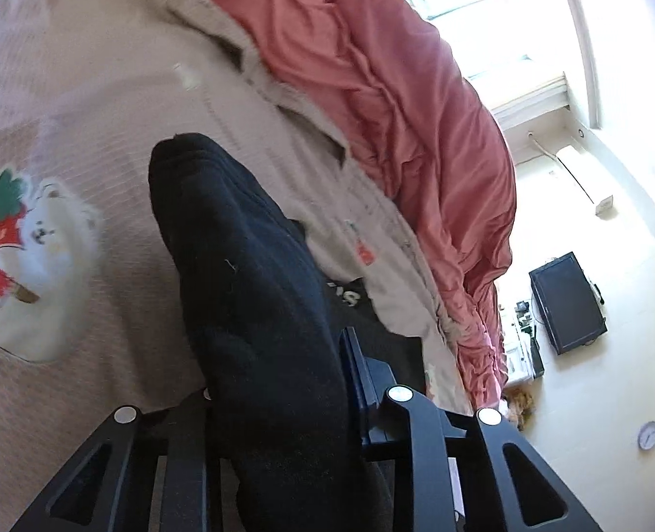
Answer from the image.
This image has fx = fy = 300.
The black garment at pixel (x=253, y=296) is how far from the camera? Roughly is fine.
About 8 centimetres.
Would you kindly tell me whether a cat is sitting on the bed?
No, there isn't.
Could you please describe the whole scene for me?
A black gripper is at a piece of dark clothing lying on a bed with a beige, bear-patterned cover. A rumpled pinkish-red cover lies along the far side of the bed. Beyond it are pale walls, a bright window and a dark flat screen, all appearing tilted.
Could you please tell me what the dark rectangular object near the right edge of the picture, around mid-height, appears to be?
It looks like a black flat screen, such as a monitor or television.
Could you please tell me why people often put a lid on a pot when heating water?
A lid keeps heat in, so the water boils sooner.
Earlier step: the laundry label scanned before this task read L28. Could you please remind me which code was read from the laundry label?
It was L28.
